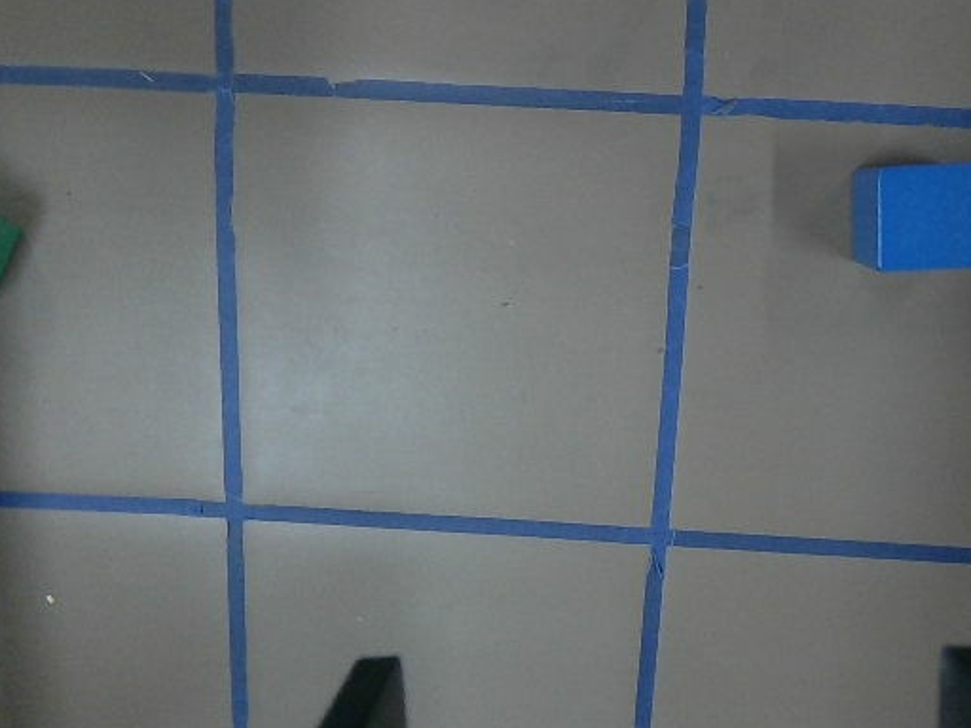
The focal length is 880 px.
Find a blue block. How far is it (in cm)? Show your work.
Position in the image: (920, 213)
Endpoints: (918, 165), (918, 270)
Size in pixels = 270 - 165 = 105 px
Physical size: about 4.8 cm
Distance from the camera = focal length * physical size / size in pixels = 880 * 4.8 / 105 = 40.2 cm
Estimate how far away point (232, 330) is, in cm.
48.5
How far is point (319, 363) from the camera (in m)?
0.487
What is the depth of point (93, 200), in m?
0.473
